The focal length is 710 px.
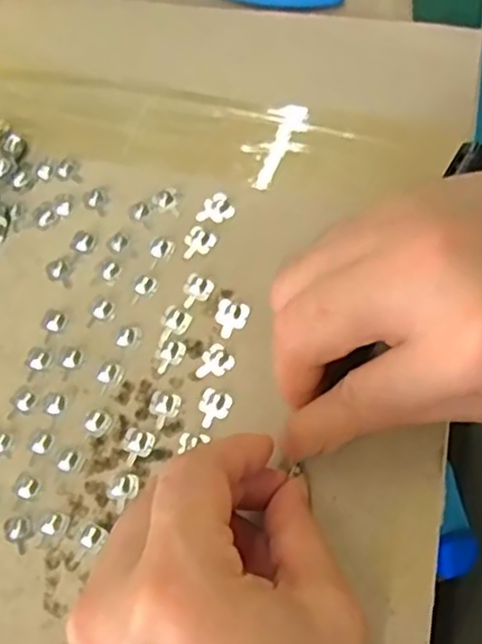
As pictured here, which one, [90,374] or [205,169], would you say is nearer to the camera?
[90,374]

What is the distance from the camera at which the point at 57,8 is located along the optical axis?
1.243ft

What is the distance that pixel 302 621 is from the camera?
0.195 m

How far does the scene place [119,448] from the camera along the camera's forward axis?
11.57 inches

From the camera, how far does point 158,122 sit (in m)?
0.350

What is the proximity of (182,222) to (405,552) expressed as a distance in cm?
17.3

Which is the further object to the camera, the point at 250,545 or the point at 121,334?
the point at 121,334

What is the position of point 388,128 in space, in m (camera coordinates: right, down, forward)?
(0.069, -0.089, 0.340)

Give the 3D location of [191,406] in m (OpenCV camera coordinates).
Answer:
(-0.021, 0.036, 0.298)

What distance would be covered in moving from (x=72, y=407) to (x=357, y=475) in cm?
12.2

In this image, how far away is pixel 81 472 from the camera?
291mm

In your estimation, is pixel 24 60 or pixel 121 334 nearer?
pixel 121 334

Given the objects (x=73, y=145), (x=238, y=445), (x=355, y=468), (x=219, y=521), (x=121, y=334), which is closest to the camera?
(x=219, y=521)

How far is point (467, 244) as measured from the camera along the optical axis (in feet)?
0.708

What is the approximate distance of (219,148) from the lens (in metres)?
0.340

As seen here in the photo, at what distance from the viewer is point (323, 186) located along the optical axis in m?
0.329

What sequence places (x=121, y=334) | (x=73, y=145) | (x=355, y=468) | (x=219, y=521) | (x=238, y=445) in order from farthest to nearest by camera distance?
1. (x=73, y=145)
2. (x=121, y=334)
3. (x=355, y=468)
4. (x=238, y=445)
5. (x=219, y=521)

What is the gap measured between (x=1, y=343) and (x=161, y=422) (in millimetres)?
81

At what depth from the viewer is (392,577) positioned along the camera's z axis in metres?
0.265

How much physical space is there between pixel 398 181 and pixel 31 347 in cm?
18.0

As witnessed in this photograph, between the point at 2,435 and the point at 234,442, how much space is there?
116mm

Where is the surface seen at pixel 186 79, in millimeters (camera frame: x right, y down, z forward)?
(-25, -114, 357)

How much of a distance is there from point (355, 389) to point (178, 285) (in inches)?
4.46
